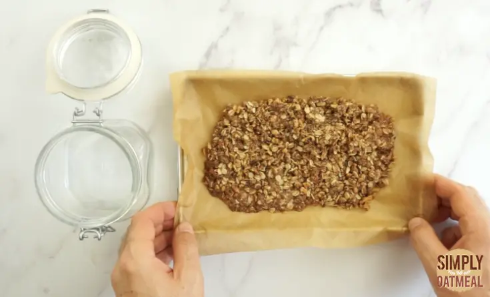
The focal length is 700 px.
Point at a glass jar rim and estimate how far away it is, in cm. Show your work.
Location: (75, 217)
Edges: (39, 196), (137, 159)
Span in the image = sqrt((137 - 39)**2 + (196 - 159)**2) = 105 px
Real span ~ 10.1 cm
Distance from the camera = focal length * real span / span in the image = 700 * 10.1 / 105 = 67.3 cm
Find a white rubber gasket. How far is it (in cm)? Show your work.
Location: (99, 91)
Edges: (46, 78), (141, 51)
Span in the image = sqrt((141 - 46)**2 + (78 - 51)**2) = 99 px
Real span ~ 9.6 cm
Distance from the camera = focal length * real span / span in the image = 700 * 9.6 / 99 = 67.9 cm
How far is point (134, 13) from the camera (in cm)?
73.6
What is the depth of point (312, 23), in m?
0.741
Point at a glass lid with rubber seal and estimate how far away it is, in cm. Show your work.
Location: (93, 57)
Edges: (47, 77), (137, 37)
Span in the image = sqrt((137 - 47)**2 + (77 - 37)**2) = 98 px
Real span ~ 9.7 cm
Distance from the camera = focal length * real span / span in the image = 700 * 9.7 / 98 = 69.3 cm
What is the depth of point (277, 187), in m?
0.728
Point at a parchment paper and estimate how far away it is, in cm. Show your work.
Location: (310, 221)
Edges: (186, 159), (432, 159)
Span in the image = 432 - 186 = 246 px
Real span ~ 25.2 cm
Distance from the camera = focal length * real span / span in the image = 700 * 25.2 / 246 = 71.7 cm
